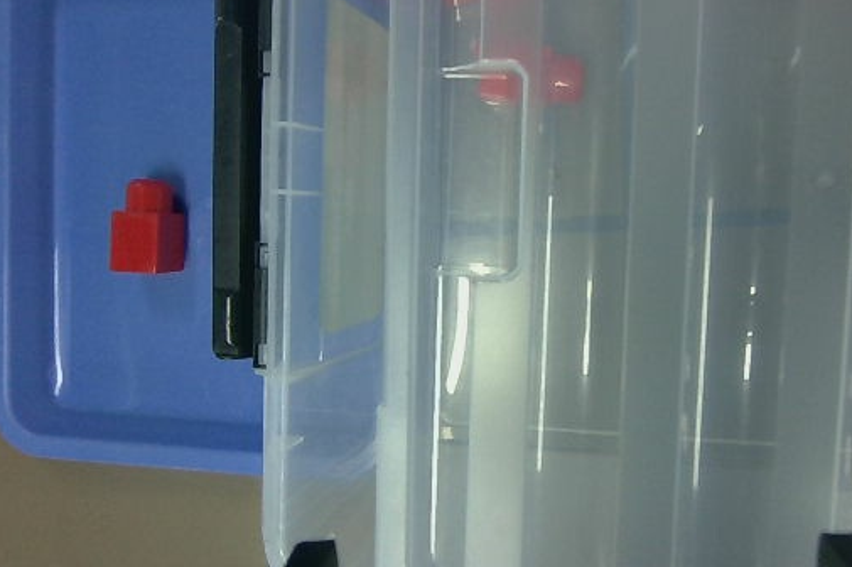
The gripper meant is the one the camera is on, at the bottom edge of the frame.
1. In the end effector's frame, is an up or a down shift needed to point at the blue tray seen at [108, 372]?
down
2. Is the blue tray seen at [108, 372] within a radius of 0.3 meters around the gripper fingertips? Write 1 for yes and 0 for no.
0
